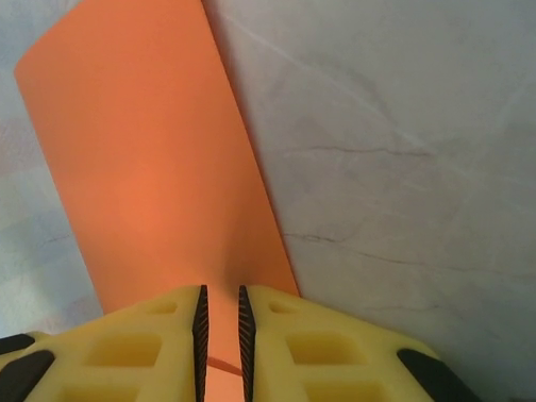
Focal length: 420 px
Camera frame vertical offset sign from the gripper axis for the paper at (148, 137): Up.
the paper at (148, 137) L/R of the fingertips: Left.
